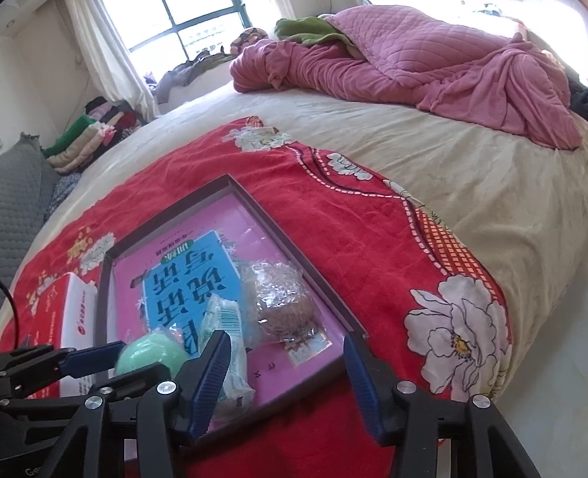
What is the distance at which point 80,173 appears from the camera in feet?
4.250

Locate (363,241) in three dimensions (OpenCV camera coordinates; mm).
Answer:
(64, 2, 238)

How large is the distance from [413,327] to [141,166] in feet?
2.778

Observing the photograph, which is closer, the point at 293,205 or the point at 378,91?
the point at 293,205

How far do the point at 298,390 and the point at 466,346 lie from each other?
130 millimetres

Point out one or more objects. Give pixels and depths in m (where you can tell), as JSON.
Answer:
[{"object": "ball", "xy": [147, 352]}, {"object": "flower pack", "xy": [239, 368], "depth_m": 0.135}, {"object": "pink quilt", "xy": [422, 62], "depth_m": 0.459}]

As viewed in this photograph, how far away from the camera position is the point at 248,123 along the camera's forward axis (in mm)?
622

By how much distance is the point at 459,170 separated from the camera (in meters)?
0.289

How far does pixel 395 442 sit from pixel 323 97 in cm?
79.0

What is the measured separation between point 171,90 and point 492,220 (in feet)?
9.861

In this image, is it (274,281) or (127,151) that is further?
(127,151)

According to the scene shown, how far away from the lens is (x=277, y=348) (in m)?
0.187

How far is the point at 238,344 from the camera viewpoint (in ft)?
0.490

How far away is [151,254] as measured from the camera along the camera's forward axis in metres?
0.324

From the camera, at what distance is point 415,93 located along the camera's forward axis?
0.464 meters

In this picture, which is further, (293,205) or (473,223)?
(293,205)

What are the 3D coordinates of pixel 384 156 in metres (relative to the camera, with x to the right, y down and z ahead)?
(0.126, -0.119, 0.344)

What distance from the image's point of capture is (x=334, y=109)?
0.576m
